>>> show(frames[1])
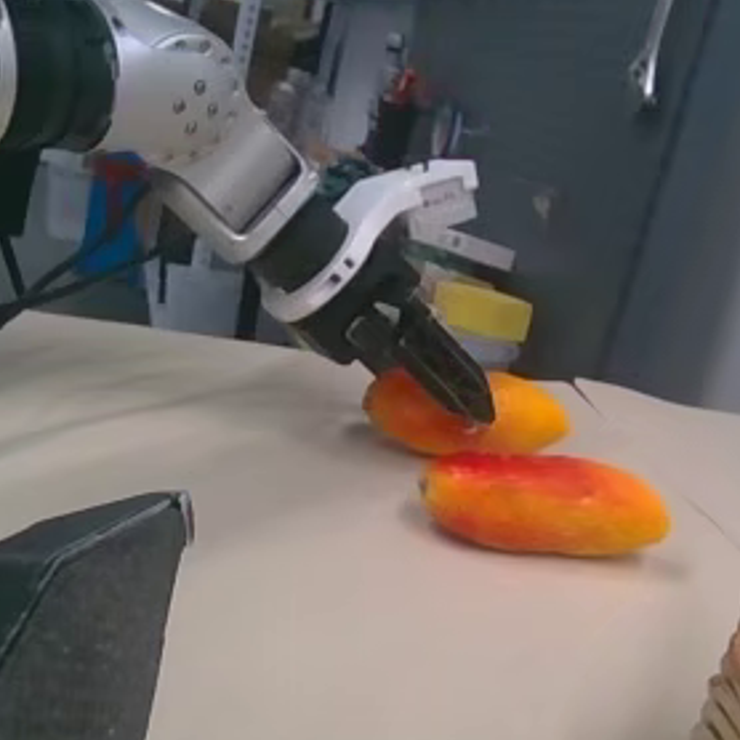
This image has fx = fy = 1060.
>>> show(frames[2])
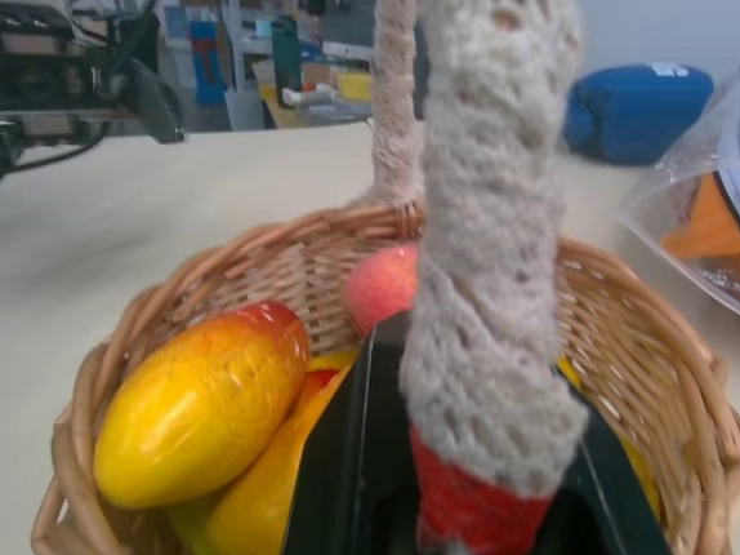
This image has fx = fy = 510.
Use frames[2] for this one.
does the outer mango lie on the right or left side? left
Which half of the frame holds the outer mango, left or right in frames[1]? right
